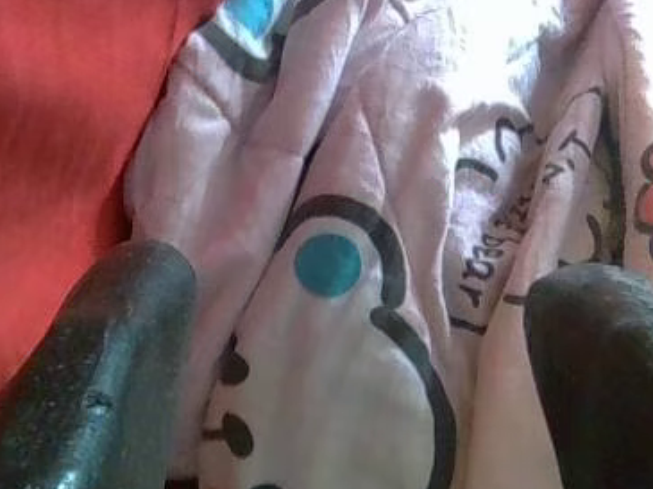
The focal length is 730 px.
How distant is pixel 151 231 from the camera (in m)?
0.295

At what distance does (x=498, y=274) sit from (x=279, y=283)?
91mm

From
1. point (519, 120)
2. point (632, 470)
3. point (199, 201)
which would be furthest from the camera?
point (519, 120)

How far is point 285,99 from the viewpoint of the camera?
303 mm

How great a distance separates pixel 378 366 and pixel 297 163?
0.090 meters

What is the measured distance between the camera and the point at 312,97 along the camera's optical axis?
30.3cm

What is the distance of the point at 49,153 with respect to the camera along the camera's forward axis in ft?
0.644

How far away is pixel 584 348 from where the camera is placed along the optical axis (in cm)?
8.7

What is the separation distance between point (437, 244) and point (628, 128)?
0.308ft

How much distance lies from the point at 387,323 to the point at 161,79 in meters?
0.131

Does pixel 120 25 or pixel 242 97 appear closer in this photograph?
pixel 120 25

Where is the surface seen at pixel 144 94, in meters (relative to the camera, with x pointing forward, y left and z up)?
(0.251, 0.064, 0.052)

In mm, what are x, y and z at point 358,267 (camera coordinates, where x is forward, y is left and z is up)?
(298, -13, -10)

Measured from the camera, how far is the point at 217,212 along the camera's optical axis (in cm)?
29.7

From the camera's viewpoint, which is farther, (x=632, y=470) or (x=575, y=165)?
(x=575, y=165)

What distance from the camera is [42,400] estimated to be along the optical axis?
0.064 meters

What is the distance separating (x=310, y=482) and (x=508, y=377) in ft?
0.325

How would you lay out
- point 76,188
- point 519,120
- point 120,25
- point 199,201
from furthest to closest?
point 519,120
point 199,201
point 76,188
point 120,25

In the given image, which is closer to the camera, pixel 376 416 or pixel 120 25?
pixel 120 25

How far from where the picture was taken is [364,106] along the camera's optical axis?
0.304 meters

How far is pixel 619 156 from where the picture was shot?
308mm

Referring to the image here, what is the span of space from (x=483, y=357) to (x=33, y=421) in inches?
9.88

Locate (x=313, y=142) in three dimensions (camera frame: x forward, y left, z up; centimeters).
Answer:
(30.3, 0.6, 4.3)
